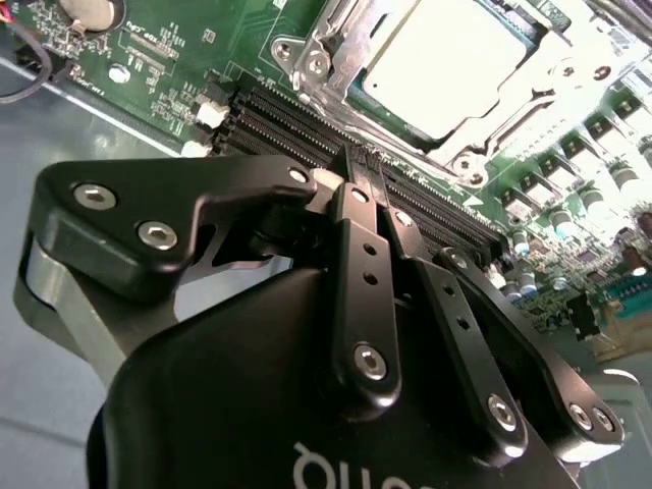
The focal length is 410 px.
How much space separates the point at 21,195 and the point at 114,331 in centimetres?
10.3

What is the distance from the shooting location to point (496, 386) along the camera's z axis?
79 millimetres

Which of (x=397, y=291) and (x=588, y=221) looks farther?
(x=588, y=221)

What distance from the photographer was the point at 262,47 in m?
0.149

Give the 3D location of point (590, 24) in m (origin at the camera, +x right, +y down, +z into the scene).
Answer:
(0.085, -0.069, 0.127)

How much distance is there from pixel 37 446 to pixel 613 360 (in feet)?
0.804

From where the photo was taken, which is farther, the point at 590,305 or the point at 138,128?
the point at 590,305

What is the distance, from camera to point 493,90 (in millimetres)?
141

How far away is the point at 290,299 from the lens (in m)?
0.083

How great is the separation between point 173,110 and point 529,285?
0.630ft

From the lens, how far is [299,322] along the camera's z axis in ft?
0.259

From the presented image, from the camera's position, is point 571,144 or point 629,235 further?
point 629,235

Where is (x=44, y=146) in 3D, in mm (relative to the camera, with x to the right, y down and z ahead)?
(-105, -37, 151)

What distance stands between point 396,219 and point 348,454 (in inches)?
3.26

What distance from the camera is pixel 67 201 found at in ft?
0.226

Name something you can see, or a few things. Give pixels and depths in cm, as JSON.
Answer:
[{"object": "cpu", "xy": [443, 66], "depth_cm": 13.7}, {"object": "socket", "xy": [458, 154], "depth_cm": 16.2}]

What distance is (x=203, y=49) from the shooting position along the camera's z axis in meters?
0.152

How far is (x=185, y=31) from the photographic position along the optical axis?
0.487 feet
